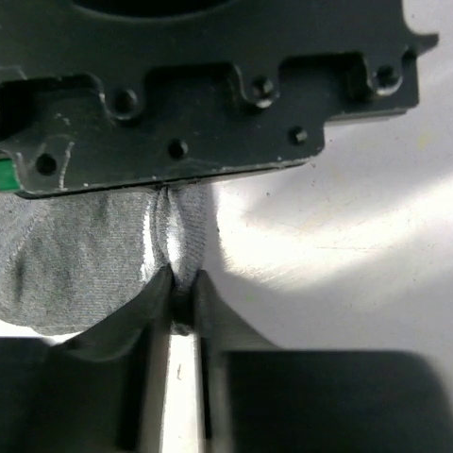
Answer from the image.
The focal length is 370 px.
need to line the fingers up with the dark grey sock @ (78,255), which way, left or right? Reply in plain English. The dark grey sock @ (78,255) lies to the gripper's left.
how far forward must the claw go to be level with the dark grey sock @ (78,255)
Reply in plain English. The axial distance from the jaws to the dark grey sock @ (78,255) is 0.016 metres.
